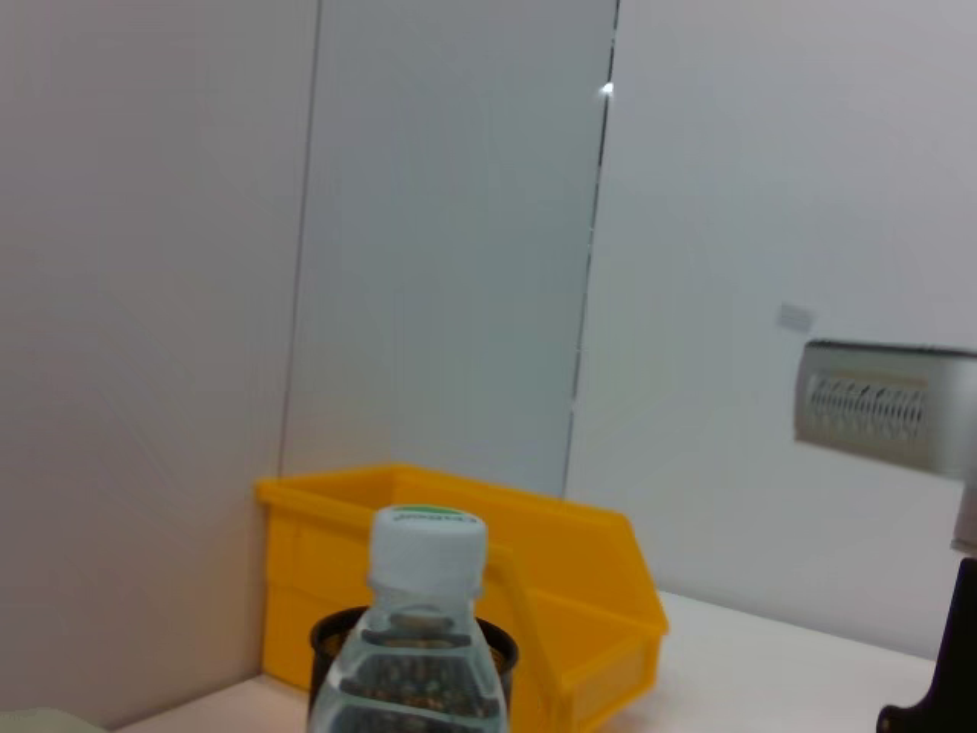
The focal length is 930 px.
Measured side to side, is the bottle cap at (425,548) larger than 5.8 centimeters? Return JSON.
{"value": false}
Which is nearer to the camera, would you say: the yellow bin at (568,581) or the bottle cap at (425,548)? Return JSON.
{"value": "bottle cap"}
